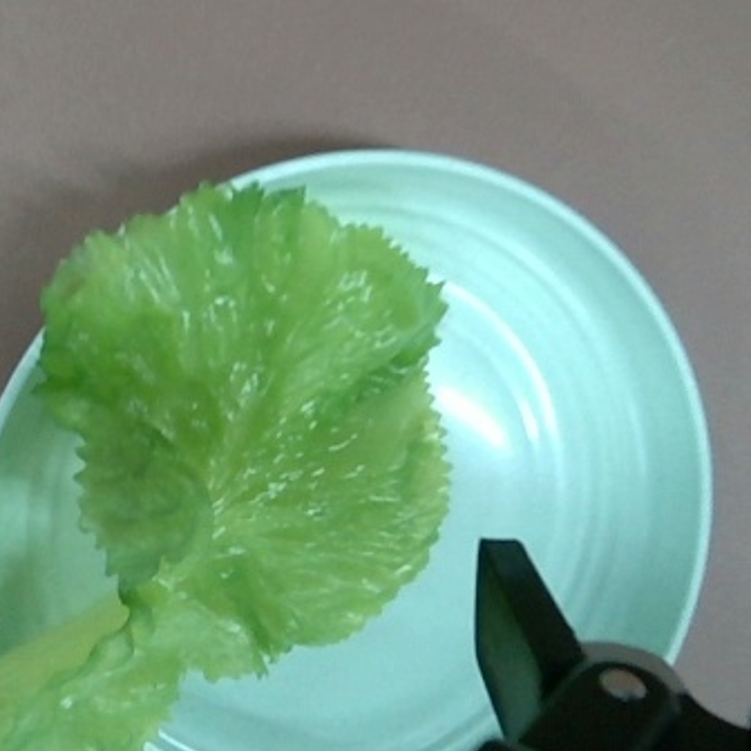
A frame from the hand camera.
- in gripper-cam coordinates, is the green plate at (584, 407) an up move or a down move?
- Up
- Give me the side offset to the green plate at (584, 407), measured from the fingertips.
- 10 cm to the right
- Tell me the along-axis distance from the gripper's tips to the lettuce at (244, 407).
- 4 cm
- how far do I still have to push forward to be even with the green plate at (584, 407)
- 8 cm
